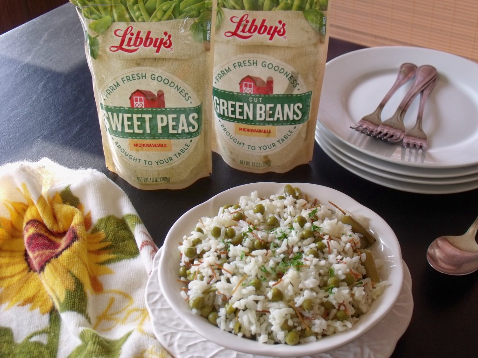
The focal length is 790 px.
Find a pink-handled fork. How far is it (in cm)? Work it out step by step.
Position in the image: (397, 119)
Endpoints: (384, 140), (431, 66)
Span in the image = √((431 − 384)² + (140 − 66)²) = 88 px
Real span ≈ 11.5 cm
Depth = focal length × real span / span in the image = 790 × 11.5 / 88 = 103.2 cm
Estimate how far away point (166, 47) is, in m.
0.918
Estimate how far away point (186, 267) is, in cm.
83.4
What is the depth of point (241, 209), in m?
0.874
